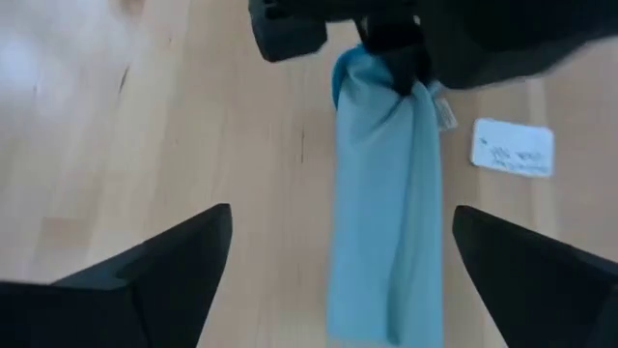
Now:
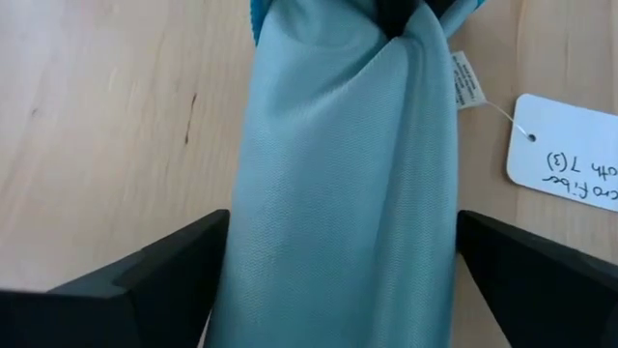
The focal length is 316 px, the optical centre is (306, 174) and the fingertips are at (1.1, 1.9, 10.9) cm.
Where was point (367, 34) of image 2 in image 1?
[391, 96]
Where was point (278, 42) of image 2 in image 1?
[348, 106]
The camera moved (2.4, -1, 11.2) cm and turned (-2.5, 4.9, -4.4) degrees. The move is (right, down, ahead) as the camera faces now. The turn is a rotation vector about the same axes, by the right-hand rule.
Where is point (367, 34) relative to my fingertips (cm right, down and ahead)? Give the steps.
Match in image 1: (391, 96)
Lens distortion: small
With the camera's turn undone = (391, 96) rotated by (2.5, -4.9, 4.4) degrees = (370, 89)
Disparity in y = 89 - 34 = 55 px
Pixels from centre = 89 - 174 = -85 px
Depth = (focal length * move down - pixels from centre * move ahead) / disparity = (316 * (-1) - (-85) * 11.2) / 55 = (-316 - (-952)) / 55 = 636 / 55 = 11.6 cm
Right of the camera = (x - centre x) * depth / focal length = (367 - 306) * 11.6 / 316 = 2.2 cm
Down from the camera = (y - centre y) * depth / focal length = (34 - 174) * 11.6 / 316 = -5.1 cm
Offset = (right, down, depth) - fingertips = (2.2, -5.1, 11.6) - (1.1, 1.9, 10.9) = (1.1, -7.0, 0.7) cm
Between the fingers? no
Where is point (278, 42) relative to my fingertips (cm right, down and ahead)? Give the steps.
Match in image 1: (348, 106)
Lens distortion: small
With the camera's turn undone = (348, 106) rotated by (2.5, -4.9, 4.4) degrees = (327, 94)
Disparity in y = 94 - 42 = 52 px
Pixels from centre = 94 - 174 = -80 px
Depth = (focal length * move down - pixels from centre * move ahead) / disparity = (316 * (-1) - (-80) * 11.2) / 52 = (-316 - (-896)) / 52 = 580 / 52 = 11.2 cm
Right of the camera = (x - centre x) * depth / focal length = (278 - 306) * 11.2 / 316 = -1.0 cm
Down from the camera = (y - centre y) * depth / focal length = (42 - 174) * 11.2 / 316 = -4.7 cm
Offset = (right, down, depth) - fingertips = (-1.0, -4.7, 11.2) - (1.1, 1.9, 10.9) = (-2.1, -6.6, 0.3) cm
Between the fingers? no
